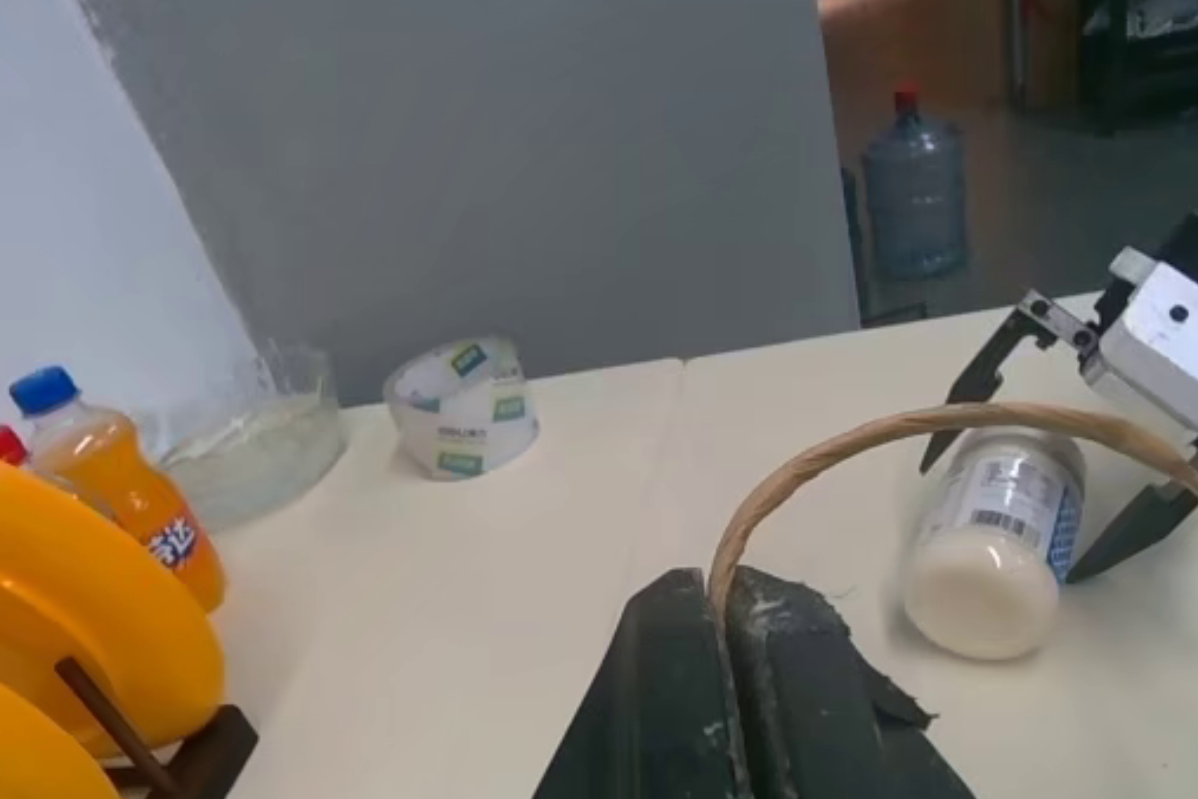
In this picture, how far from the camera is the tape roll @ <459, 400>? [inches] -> 22
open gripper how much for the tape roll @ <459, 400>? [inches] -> 3
